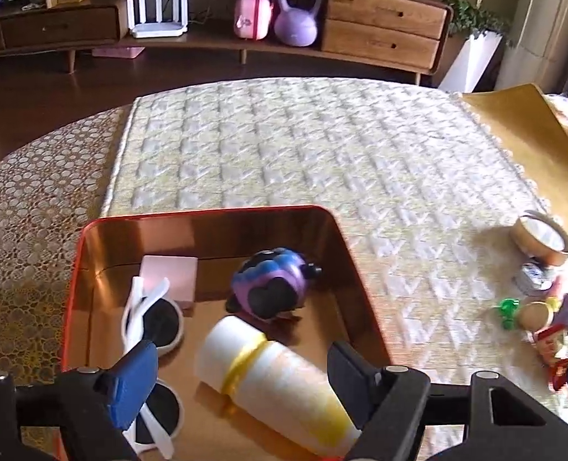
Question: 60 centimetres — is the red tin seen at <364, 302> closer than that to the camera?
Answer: yep

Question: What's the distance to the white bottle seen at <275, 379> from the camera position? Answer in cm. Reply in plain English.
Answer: The camera is separated from the white bottle seen at <275, 379> by 21.4 centimetres.

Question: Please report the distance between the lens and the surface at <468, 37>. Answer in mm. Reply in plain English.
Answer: Looking through the camera, the surface at <468, 37> is about 1490 millimetres away.

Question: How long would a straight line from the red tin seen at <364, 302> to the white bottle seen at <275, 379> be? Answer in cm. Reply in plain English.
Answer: The real-world distance between the red tin seen at <364, 302> and the white bottle seen at <275, 379> is approximately 7.6 centimetres.

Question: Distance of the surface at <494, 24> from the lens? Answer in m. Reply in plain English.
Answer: The range from the camera to the surface at <494, 24> is 1.490 metres.

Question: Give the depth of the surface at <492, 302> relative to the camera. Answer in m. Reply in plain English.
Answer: From the viewpoint of this photo, the surface at <492, 302> is 0.341 metres away.

